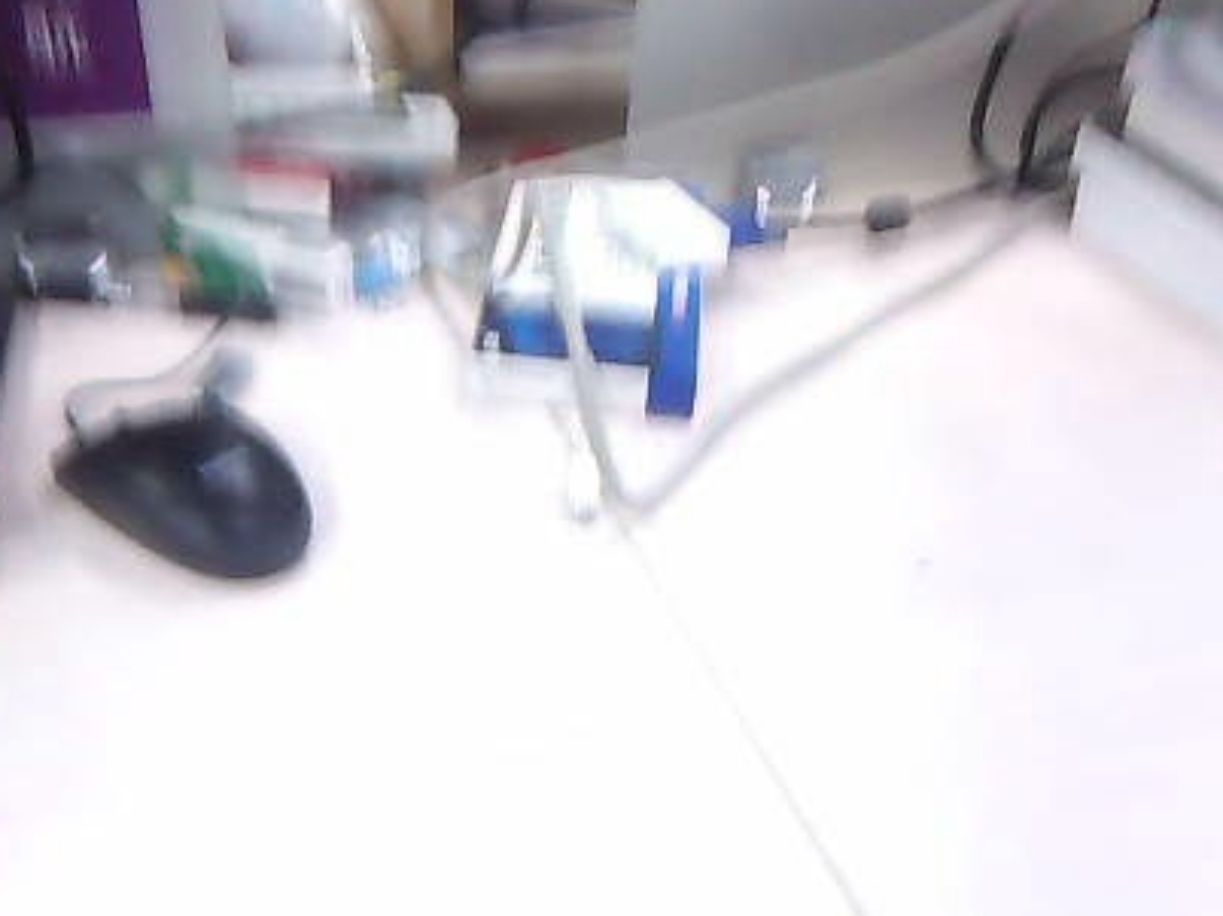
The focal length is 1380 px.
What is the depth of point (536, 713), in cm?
43.8
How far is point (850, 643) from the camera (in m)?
0.469
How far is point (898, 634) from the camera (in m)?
0.473
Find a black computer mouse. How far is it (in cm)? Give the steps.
Pixel: (196, 479)
Endpoints: (119, 423), (293, 562)
Size in pixels = √((293 - 119)² + (562 - 423)²) = 223 px
Physical size ≈ 8.3 cm
Depth = focal length × physical size / size in pixels = 1380 × 8.3 / 223 = 51.4 cm
